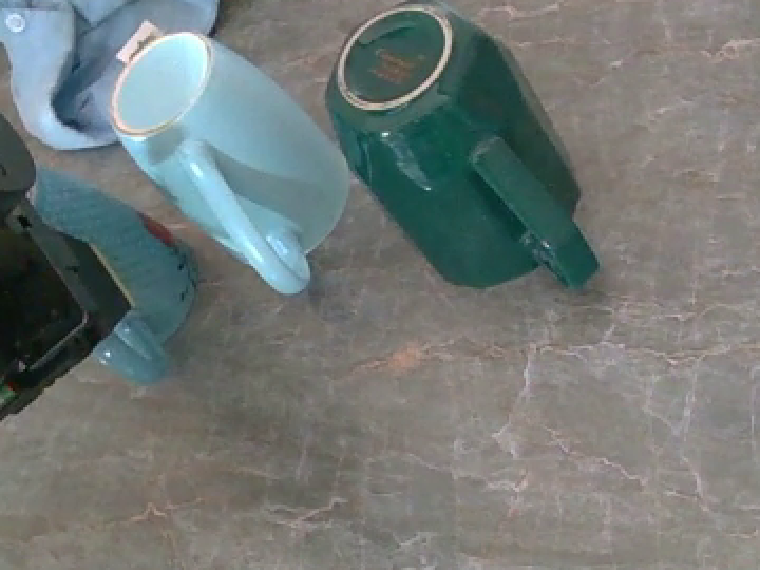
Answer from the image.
Question: Turn this photo 90° to the right: does the light blue mug at (231, 157) end up below or above the dark green mug at (450, 146)?
Answer: above

Question: In the camera's view, which way would the light blue mug at (231, 157) need to slide to line up with the dark green mug at (450, 146): left or right?
Answer: right

